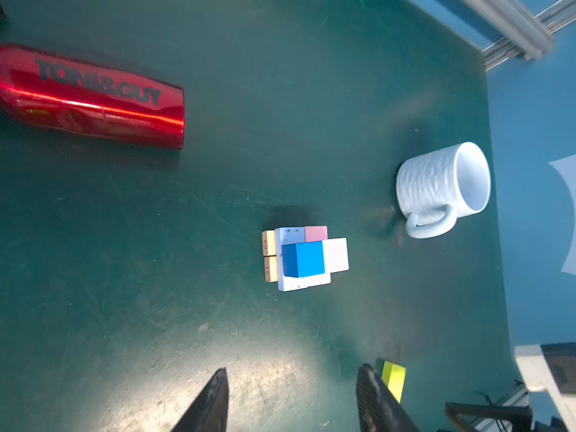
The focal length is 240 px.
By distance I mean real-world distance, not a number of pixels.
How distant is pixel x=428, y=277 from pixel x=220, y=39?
~422 mm
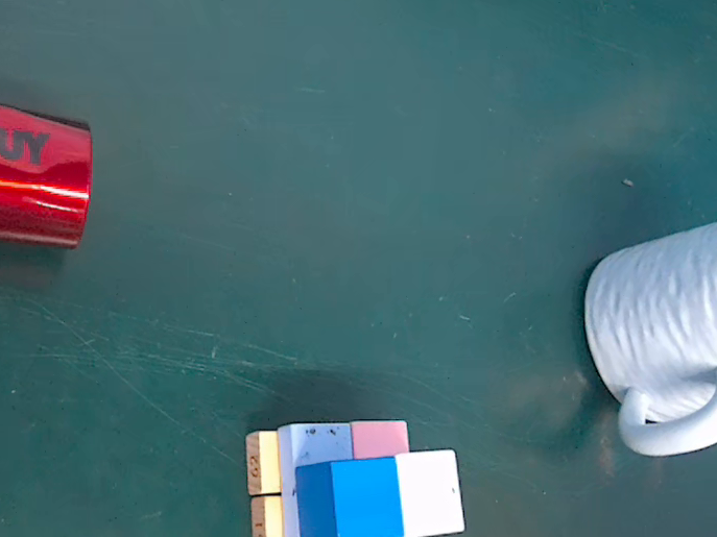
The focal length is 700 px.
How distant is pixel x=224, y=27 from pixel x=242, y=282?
~124 mm
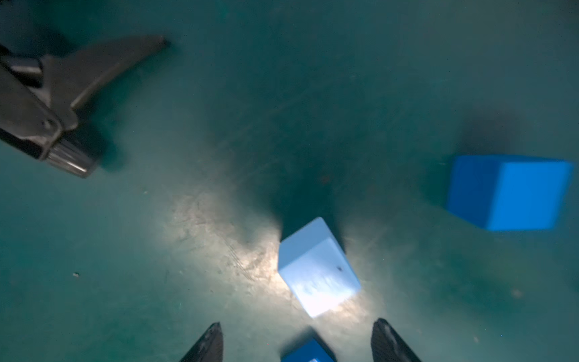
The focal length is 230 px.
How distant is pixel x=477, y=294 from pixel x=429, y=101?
~118 mm
